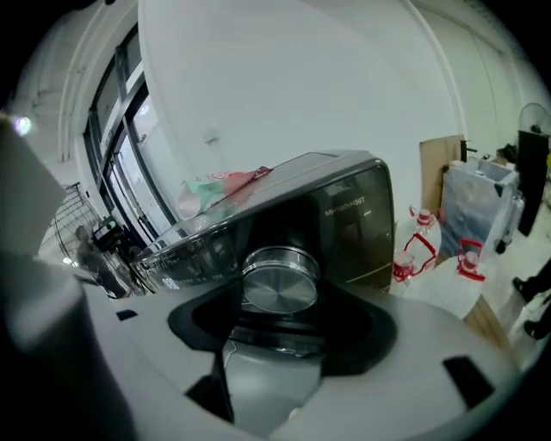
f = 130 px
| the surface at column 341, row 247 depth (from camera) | 91mm. |
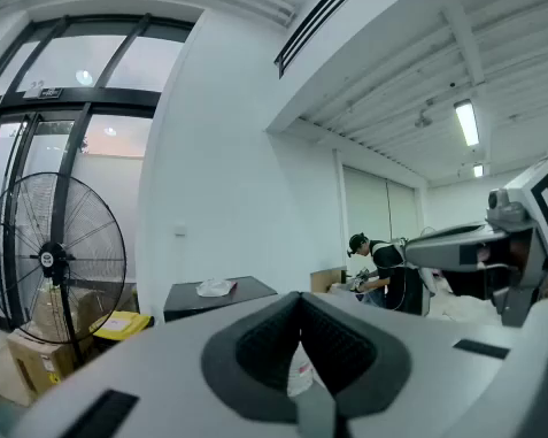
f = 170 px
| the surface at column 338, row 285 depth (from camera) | 1954mm. |
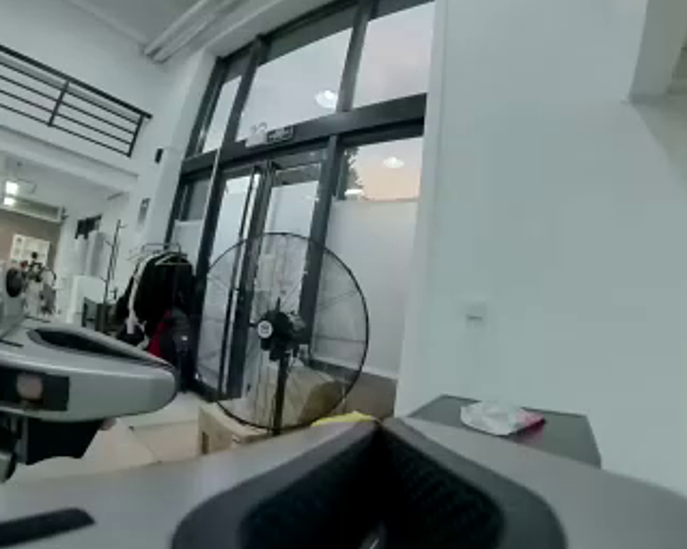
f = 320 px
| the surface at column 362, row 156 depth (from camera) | 2603mm. |
